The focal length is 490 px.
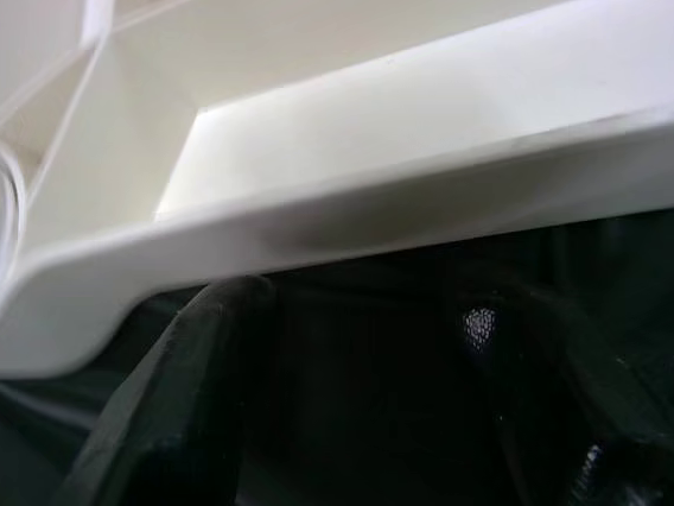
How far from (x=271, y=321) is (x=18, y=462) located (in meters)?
0.087

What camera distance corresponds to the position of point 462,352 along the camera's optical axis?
3.58 inches

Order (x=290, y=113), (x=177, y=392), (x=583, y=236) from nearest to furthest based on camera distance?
(x=177, y=392) → (x=583, y=236) → (x=290, y=113)

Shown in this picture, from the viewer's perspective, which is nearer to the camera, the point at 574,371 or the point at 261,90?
the point at 574,371

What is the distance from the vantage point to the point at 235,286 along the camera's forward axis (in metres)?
0.086

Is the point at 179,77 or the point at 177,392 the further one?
the point at 179,77

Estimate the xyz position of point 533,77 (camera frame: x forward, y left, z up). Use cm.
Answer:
(12.4, -5.0, 4.5)

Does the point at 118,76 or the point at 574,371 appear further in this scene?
the point at 118,76

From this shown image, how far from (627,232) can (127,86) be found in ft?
0.452

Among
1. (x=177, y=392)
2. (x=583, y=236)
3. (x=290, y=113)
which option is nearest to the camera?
(x=177, y=392)

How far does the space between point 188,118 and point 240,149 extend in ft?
0.091

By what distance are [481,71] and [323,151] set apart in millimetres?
48

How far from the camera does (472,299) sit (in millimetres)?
85

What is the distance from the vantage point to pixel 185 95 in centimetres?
16.0

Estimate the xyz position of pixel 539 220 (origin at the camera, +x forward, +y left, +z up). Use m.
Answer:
(0.110, -0.046, 0.007)

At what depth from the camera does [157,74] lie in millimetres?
149

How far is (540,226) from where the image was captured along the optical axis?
11.2 centimetres

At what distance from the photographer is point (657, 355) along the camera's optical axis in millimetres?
88

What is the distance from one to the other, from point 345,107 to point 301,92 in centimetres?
2.0

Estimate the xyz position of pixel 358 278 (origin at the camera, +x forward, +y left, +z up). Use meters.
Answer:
(0.114, -0.005, -0.006)

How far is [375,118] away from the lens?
136 mm

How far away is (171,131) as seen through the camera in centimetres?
15.8
